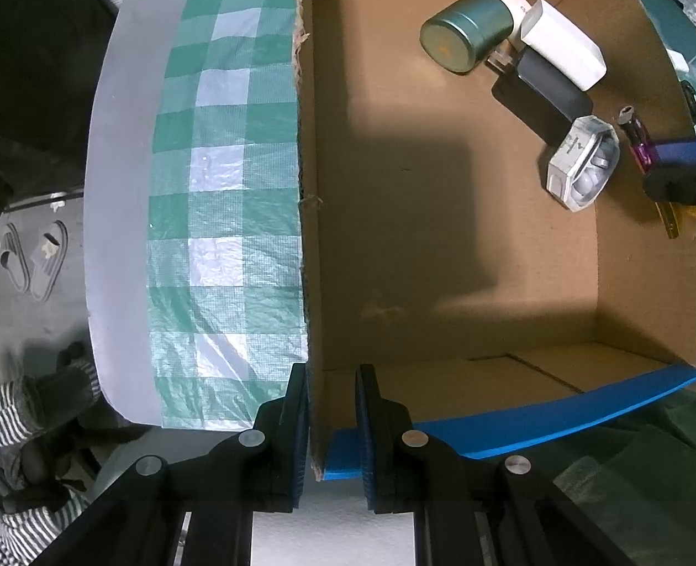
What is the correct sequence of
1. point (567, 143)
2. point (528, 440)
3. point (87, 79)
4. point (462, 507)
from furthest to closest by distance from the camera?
point (87, 79) > point (567, 143) > point (528, 440) > point (462, 507)

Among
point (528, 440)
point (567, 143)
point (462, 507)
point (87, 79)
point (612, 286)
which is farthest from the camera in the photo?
point (87, 79)

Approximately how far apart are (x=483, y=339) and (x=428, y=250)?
0.226 feet

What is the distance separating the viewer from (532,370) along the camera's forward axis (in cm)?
17.9

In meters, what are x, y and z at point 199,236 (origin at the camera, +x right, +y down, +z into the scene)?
(-0.090, -0.028, 0.190)

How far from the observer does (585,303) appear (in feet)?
0.701

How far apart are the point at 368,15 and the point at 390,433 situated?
0.844 ft

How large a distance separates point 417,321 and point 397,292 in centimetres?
2.3

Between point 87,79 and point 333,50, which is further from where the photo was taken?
point 87,79

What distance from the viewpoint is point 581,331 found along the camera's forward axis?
215 mm

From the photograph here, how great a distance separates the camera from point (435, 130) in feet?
0.650

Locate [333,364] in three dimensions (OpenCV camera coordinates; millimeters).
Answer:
(-9, 49, 201)

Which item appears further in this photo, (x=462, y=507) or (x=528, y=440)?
(x=528, y=440)

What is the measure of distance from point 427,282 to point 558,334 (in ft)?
0.373

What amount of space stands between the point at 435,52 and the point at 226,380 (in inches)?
10.06

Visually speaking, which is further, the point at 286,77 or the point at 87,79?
the point at 87,79

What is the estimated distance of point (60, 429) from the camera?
70.2cm

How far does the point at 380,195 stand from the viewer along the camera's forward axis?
198 mm

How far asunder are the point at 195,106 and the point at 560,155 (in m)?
0.240

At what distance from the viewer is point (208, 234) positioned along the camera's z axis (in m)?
0.190

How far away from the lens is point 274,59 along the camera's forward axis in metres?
0.186

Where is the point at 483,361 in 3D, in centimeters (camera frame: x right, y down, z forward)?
(8.7, 5.0, 20.1)

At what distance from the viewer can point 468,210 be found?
202 millimetres
